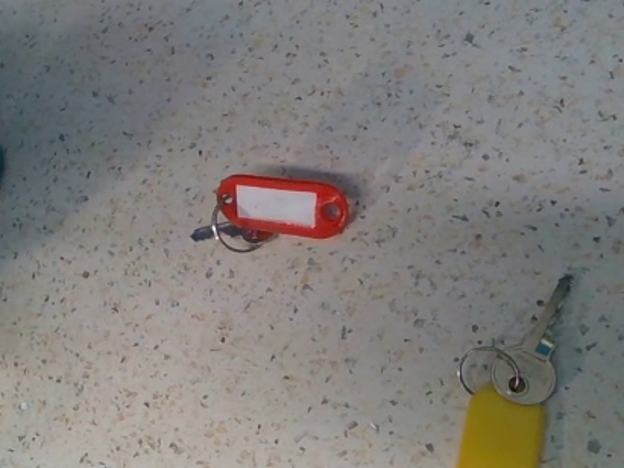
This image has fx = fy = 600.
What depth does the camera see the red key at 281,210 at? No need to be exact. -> 22 cm
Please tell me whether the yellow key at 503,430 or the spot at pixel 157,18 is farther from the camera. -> the spot at pixel 157,18
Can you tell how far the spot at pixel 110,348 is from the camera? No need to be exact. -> 24 cm
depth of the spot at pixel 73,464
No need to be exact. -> 23 cm
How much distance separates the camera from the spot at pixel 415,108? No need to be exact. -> 22 cm
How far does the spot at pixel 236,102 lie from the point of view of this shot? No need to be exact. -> 25 cm
